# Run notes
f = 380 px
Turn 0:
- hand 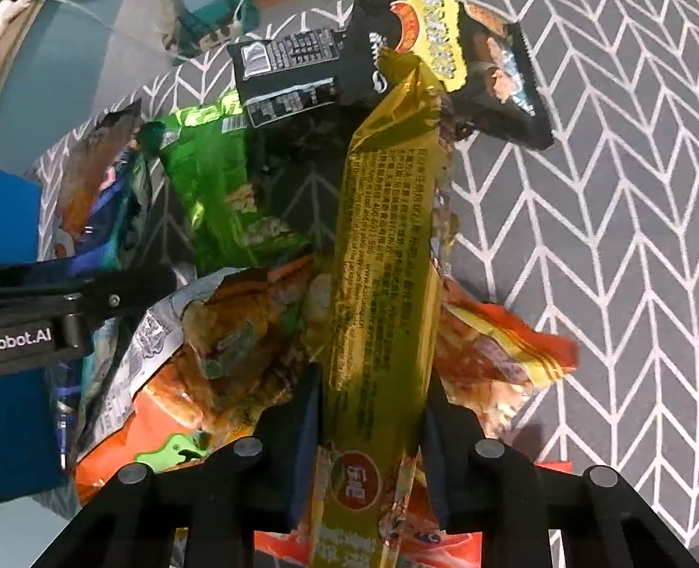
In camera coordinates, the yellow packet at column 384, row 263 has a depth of 4 inches.
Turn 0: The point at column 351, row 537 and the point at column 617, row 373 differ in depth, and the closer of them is the point at column 351, row 537.
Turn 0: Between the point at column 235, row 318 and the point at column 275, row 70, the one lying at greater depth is the point at column 275, row 70.
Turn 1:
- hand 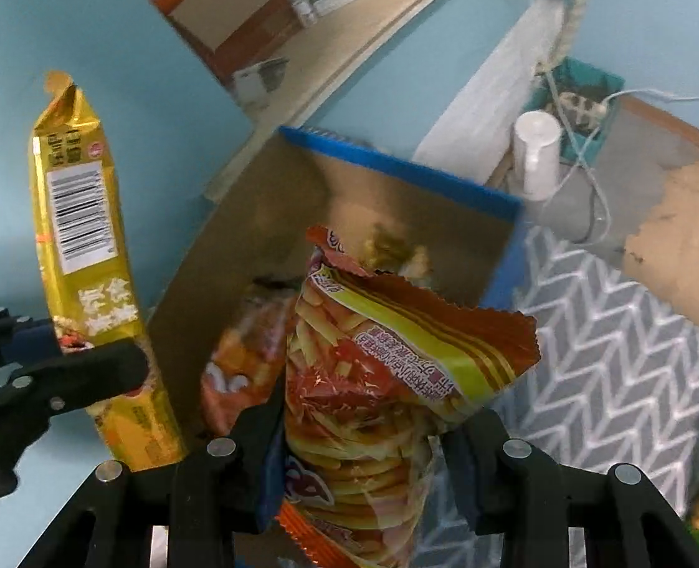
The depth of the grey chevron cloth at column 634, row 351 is 9 inches.
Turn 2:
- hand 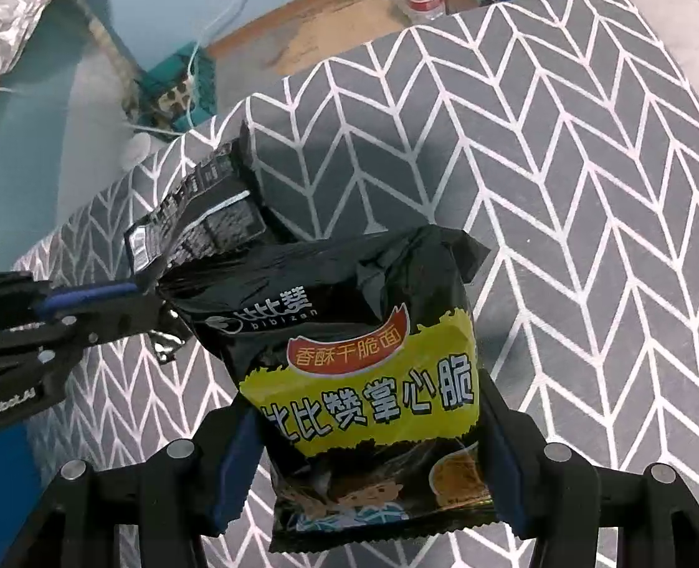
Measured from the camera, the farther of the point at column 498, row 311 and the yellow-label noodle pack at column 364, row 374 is the point at column 498, row 311.
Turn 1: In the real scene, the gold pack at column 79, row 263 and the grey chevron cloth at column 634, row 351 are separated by 14 inches, point to point.
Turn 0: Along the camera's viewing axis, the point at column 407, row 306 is 4 inches out.
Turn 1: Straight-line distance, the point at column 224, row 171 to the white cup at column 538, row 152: 29 inches.
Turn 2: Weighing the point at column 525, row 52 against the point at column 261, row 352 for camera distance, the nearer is the point at column 261, row 352.
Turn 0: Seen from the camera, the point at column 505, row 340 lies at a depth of 5 inches.
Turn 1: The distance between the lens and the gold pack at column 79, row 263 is 4 inches.
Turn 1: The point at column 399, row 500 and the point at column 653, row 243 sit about 45 inches from each other.
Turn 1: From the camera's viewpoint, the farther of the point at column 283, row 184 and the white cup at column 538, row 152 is the white cup at column 538, row 152.
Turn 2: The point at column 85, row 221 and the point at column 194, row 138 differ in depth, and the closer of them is the point at column 194, row 138.
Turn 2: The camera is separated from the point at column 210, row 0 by 36 inches.
